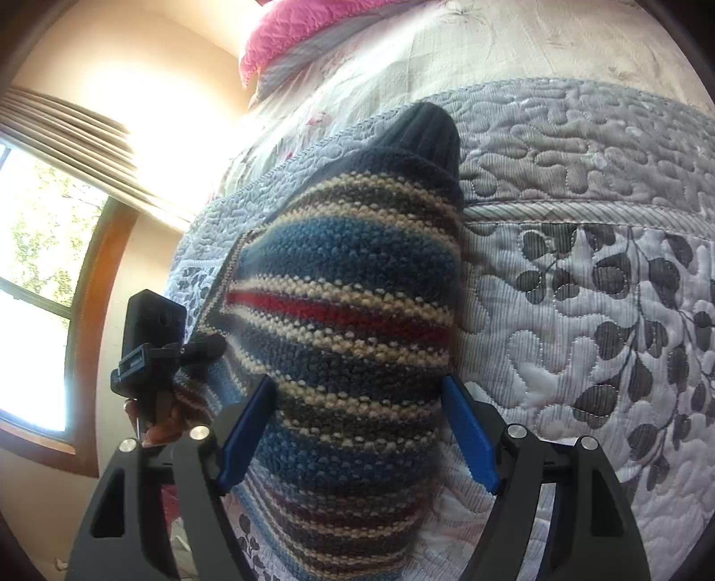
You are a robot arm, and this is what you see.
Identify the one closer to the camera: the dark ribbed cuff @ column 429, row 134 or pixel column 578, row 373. Pixel column 578, row 373, I think.
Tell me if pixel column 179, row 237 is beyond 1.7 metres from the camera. No.
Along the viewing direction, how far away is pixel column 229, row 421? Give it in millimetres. About 83 millimetres from the camera.
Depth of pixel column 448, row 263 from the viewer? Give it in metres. About 0.123 metres.
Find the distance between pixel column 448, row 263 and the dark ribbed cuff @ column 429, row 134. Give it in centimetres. The distance is about 8.1 centimetres.
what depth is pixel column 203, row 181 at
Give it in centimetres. It's 119.0 centimetres away.
